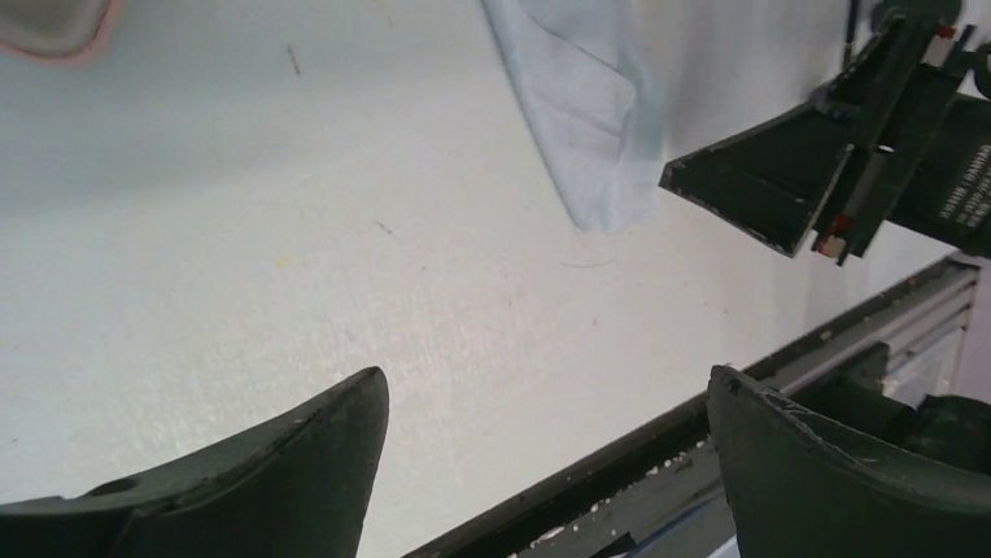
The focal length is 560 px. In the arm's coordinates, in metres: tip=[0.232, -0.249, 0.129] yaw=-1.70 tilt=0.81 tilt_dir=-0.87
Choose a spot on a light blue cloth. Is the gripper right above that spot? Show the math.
Light blue cloth: at (567, 39)
Going straight down, the gripper lands at: (388, 284)
Offset right in the picture ≈ 0.095 m
Offset up in the picture ≈ 0.104 m
Picture right, in the arm's axes = (cos(yaw), sin(yaw)) = (cos(-1.70), sin(-1.70)) = (-0.129, -0.992)
Picture up, in the arm's axes = (-sin(yaw), cos(yaw)) = (0.992, -0.129)
Move = offset right × picture right + offset up × picture up = 0.095 × (-0.129, -0.992) + 0.104 × (0.992, -0.129) = (0.091, -0.108) m
Goal = tip + move = (0.232, -0.249) + (0.091, -0.108) = (0.323, -0.357) m
Length of the move = √(0.091² + (-0.108)²) = 0.141 m
Lined up (within 0.02 m)? 0.141 ≥ 0.02, so no
